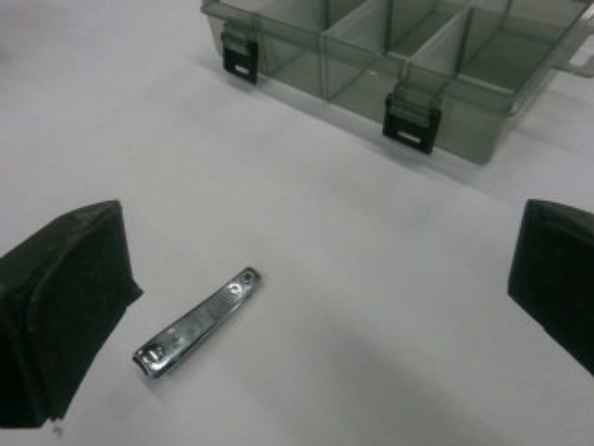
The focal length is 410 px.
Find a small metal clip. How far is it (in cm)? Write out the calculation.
Pixel: (162, 354)
Edges: (142, 369), (260, 275)
Size in pixels = √((260 − 142)² + (369 − 275)²) = 151 px
Actual size ≈ 5.6 cm
Distance from the camera = focal length × actual size ÷ size in pixels = 410 × 5.6 ÷ 151 = 15.2 cm
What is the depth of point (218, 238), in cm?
18.7
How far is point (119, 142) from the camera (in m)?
0.239
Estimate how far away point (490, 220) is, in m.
0.174
